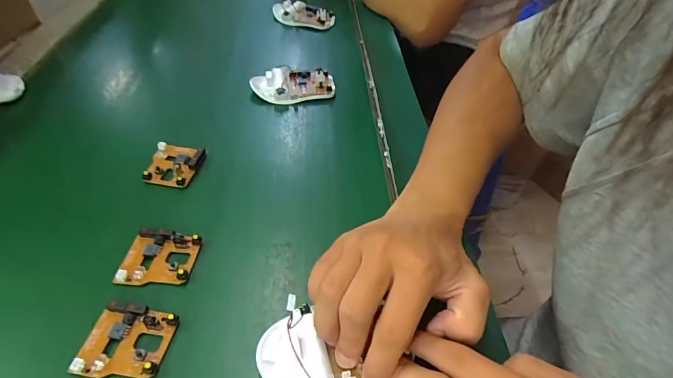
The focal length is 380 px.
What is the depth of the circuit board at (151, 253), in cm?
28.3
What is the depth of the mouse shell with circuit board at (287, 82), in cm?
45.6
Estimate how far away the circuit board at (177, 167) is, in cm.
35.3
